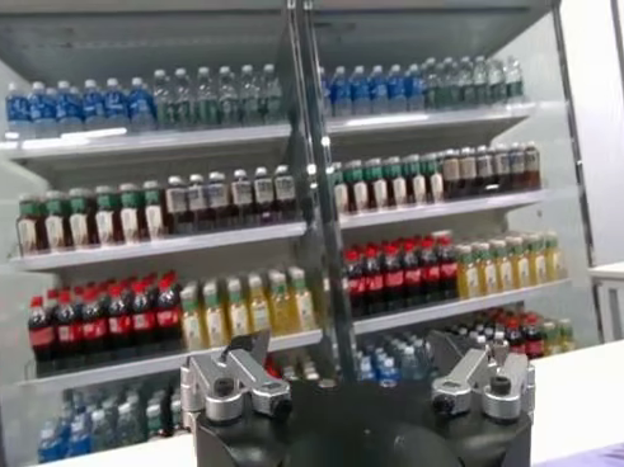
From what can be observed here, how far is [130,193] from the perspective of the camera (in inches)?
53.47

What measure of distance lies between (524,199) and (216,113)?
1158 mm

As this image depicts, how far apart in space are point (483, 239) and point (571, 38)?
1704 millimetres

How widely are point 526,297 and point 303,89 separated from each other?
42.69 inches

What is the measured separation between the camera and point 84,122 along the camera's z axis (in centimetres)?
132.2

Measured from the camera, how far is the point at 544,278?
1548mm

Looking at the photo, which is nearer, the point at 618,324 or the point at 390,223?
the point at 618,324

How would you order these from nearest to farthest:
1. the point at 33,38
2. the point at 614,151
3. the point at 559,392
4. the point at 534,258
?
the point at 559,392 < the point at 33,38 < the point at 534,258 < the point at 614,151

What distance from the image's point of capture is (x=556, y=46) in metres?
1.54

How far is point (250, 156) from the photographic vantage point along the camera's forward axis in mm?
1558

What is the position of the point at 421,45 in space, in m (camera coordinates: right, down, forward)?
(0.432, -0.744, 1.648)

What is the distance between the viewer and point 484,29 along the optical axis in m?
1.62

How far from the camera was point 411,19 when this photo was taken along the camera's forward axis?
1529 mm

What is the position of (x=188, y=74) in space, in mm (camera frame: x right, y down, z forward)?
(-412, -533, 1417)

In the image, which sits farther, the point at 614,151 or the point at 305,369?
the point at 614,151

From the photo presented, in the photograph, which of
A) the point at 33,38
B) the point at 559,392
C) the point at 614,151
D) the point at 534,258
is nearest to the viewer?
the point at 559,392

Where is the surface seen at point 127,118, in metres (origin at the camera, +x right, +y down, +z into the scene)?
(-0.584, -0.364, 1.345)

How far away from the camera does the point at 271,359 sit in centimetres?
150.0

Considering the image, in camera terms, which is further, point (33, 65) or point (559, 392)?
point (33, 65)

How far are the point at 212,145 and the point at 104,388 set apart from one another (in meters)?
0.92

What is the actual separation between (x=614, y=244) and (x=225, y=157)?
2.35m

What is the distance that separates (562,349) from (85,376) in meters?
1.62

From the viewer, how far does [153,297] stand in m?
1.31
